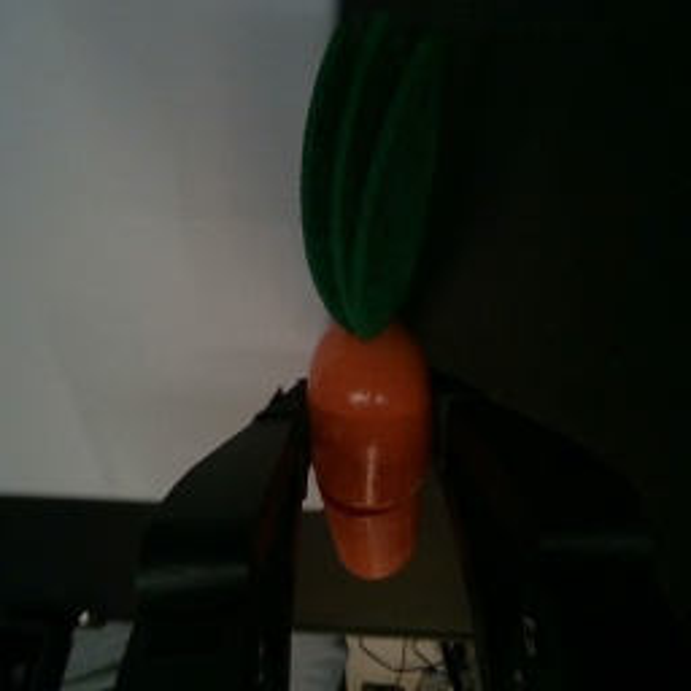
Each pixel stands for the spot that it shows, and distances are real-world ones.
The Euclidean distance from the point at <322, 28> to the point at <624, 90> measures 3 inches.
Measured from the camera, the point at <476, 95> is 4 inches away.
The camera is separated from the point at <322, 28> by 4 inches.
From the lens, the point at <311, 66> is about 4 inches away.
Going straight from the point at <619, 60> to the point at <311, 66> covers 3 inches.
